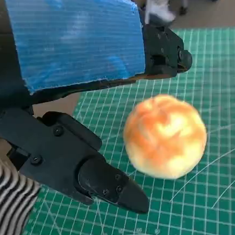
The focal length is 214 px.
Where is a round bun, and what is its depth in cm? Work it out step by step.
Pixel: (165, 135)
Edges: (126, 120), (202, 155)
Apparent size = √((202 − 126)² + (155 − 120)²) = 84 px
Real size ≈ 7.3 cm
Distance = focal length × real size / apparent size = 214 × 7.3 / 84 = 18.6 cm
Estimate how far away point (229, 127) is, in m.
0.214
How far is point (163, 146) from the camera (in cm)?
17.0
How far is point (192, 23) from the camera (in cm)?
128.1
